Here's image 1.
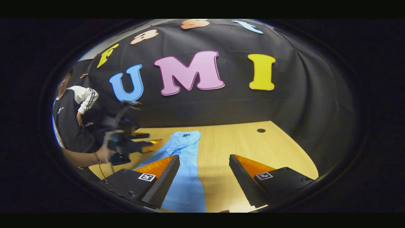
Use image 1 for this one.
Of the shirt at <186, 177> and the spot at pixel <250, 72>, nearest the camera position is the shirt at <186, 177>.
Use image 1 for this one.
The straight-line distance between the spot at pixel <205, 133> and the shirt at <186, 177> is 356 mm.
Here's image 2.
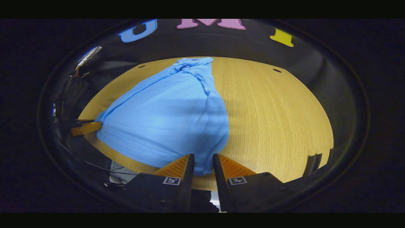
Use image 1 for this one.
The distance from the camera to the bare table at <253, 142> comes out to 432 mm.
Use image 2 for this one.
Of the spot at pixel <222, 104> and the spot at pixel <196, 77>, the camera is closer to the spot at pixel <222, 104>.
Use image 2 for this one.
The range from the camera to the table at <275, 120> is 171 mm.
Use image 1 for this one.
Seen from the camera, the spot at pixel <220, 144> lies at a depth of 476 mm.
